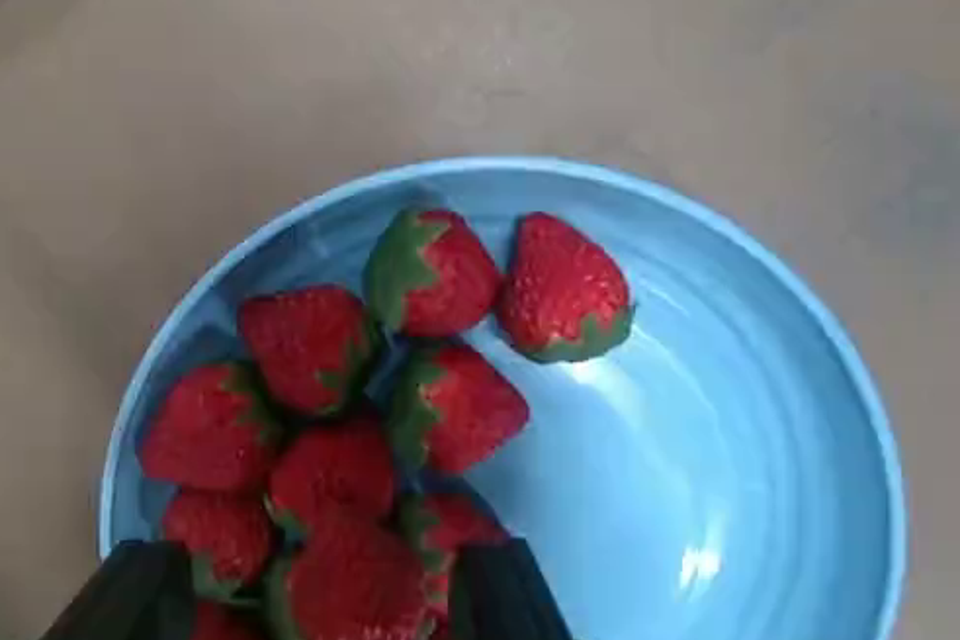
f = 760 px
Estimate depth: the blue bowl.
20 centimeters

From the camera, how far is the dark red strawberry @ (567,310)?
17 centimeters

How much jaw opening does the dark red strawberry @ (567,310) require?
3 centimeters

